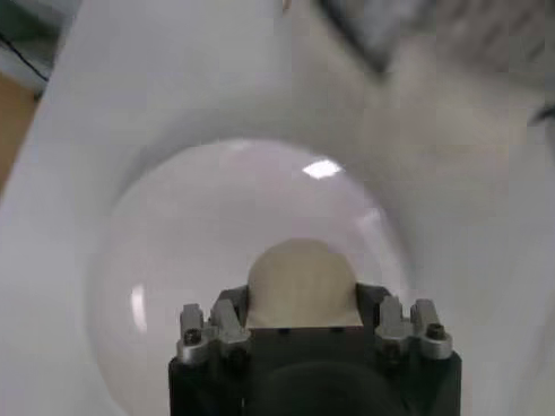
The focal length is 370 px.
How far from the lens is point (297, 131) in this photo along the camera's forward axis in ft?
1.256

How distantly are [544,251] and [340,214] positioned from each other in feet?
0.801

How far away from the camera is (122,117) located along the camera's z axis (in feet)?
1.210

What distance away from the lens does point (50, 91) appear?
0.363m

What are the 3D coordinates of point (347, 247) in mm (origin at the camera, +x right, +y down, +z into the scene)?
(73, 40, 383)

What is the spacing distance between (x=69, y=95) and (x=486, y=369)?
1.716ft

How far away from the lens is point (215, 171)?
0.358 meters

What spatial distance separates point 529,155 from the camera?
1.319ft

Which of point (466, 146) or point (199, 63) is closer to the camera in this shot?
point (466, 146)

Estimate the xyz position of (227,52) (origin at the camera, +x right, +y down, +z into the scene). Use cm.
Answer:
(-4.9, -15.5, 37.5)

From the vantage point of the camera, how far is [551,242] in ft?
1.331

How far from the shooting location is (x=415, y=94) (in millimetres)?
192

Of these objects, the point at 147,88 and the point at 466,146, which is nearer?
the point at 466,146

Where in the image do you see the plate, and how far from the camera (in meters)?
[190, 239], 0.369 meters

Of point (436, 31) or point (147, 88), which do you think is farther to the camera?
point (147, 88)

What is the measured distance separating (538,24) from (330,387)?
27.7 centimetres

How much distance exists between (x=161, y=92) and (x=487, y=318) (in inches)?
16.65

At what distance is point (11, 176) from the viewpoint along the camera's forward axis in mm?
362
